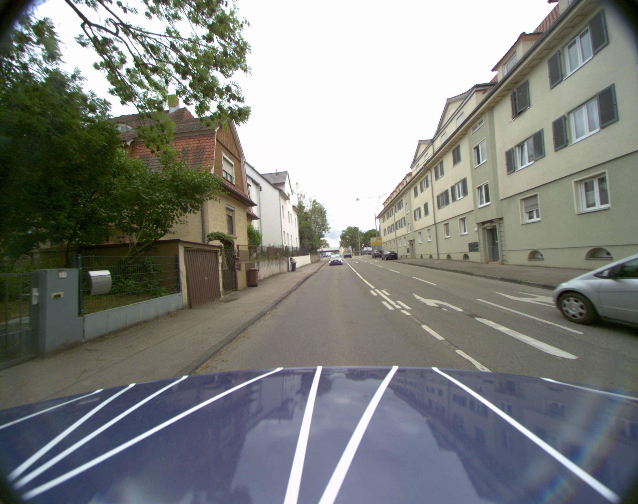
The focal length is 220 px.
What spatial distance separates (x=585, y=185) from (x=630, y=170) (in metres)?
1.81

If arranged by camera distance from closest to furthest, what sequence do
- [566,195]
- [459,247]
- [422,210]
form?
1. [566,195]
2. [459,247]
3. [422,210]

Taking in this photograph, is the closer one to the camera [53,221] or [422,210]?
[53,221]

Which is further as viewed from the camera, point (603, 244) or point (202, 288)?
point (603, 244)

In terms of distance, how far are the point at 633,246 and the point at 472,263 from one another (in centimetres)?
905

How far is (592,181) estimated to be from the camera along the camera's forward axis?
913 centimetres

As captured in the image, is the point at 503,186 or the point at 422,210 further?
the point at 422,210

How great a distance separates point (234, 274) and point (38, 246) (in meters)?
5.90

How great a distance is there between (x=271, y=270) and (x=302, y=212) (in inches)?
1108

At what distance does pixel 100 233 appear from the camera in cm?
649

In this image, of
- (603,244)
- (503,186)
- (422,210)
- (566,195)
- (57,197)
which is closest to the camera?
(57,197)

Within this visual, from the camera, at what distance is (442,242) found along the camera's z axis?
2228 centimetres

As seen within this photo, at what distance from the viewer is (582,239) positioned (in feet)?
31.2

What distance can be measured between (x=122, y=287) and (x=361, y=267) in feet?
61.3

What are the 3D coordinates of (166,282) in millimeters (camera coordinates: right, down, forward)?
(-4454, 803, 6502)

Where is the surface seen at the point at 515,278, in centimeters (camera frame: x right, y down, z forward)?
(837, 105, 961)

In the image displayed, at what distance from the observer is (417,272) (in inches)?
623

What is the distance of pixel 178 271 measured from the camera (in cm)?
661

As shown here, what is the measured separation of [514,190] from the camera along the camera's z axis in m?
12.8

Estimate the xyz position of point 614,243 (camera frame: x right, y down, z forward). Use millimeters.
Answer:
(11046, -403, 8405)

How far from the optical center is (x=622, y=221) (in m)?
8.10

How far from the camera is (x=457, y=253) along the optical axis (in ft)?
64.2

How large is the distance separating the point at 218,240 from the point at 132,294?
4.04m
